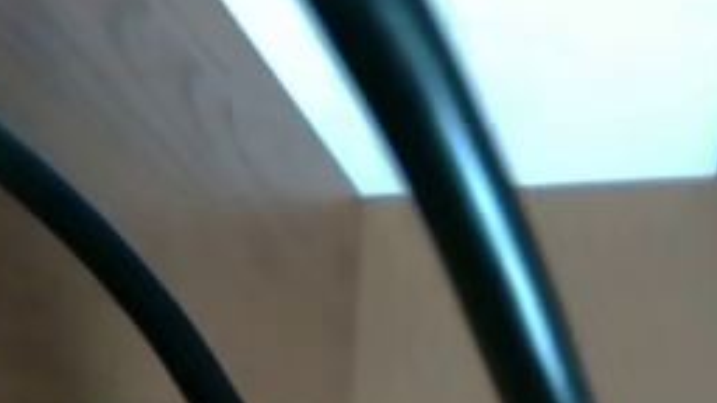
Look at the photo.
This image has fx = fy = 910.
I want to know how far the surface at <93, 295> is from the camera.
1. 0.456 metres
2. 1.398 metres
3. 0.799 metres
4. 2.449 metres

1. 0.456 metres

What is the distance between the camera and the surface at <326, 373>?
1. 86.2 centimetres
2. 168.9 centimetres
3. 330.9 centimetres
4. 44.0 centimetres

1. 86.2 centimetres

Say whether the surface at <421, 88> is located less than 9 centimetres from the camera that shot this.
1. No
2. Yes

2. Yes

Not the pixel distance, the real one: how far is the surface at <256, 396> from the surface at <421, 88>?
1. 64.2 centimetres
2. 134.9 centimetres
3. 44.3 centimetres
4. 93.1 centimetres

1. 64.2 centimetres

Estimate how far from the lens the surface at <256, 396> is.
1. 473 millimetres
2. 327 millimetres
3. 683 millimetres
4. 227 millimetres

3. 683 millimetres

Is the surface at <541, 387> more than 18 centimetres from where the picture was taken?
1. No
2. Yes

1. No

